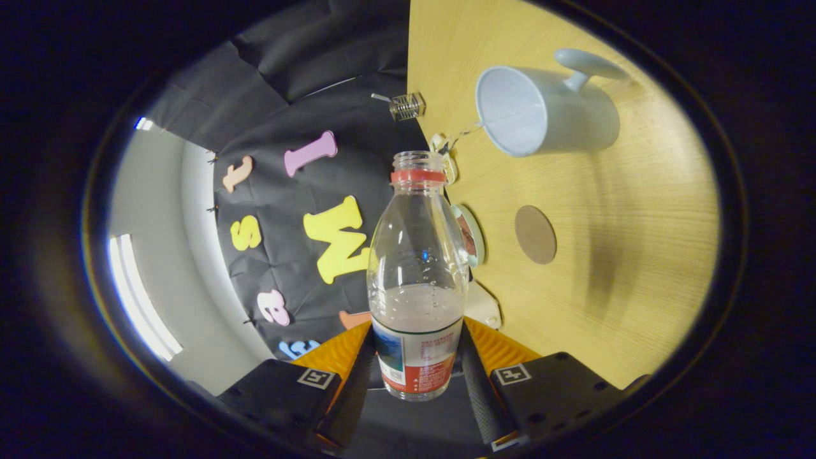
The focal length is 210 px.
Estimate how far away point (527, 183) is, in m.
0.249
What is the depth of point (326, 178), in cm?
82.2
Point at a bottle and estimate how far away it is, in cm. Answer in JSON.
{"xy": [417, 280], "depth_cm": 10.1}
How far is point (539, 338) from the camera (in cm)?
30.9
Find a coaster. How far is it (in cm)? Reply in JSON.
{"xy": [535, 234], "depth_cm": 26.8}
